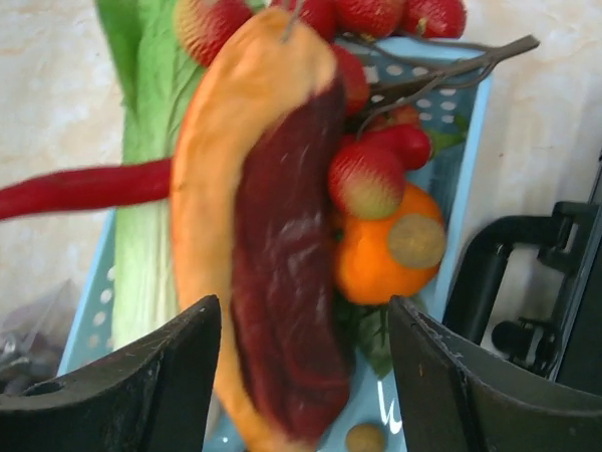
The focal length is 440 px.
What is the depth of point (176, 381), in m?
0.098
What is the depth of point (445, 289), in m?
0.203
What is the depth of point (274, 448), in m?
0.259
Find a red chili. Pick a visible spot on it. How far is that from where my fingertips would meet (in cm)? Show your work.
Where the fingertips would meet: at (304, 304), depth: about 14.9 cm
Red chili: at (92, 188), depth: about 19.5 cm
Forward = object depth - fingertip depth = 19.5 - 14.9 = 4.6 cm
Right of the fingertips: about -9.7 cm
Down from the fingertips: about -4.6 cm
Total distance = sqrt(forward^2 + right^2 + down^2) = sqrt(4.6^2 + (-9.7)^2 + (-4.6)^2) = 11.7 cm
